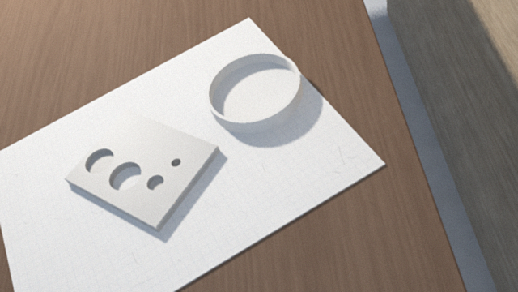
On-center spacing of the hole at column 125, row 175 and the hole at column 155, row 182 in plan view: 4.0 centimeters
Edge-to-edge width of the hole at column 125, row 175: 3.8 centimeters
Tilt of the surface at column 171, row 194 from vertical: 90 deg
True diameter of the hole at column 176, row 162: 1.1 centimeters
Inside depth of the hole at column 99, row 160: 0.6 centimeters
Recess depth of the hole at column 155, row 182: 0.6 centimeters
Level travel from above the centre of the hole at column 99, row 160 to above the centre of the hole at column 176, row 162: 9.7 centimeters
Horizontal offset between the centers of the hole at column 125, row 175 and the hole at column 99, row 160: 4.5 centimeters
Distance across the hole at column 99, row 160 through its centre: 3.5 centimeters
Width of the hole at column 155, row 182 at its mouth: 2.0 centimeters
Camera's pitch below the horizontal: 50 deg
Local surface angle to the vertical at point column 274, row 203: 90 deg
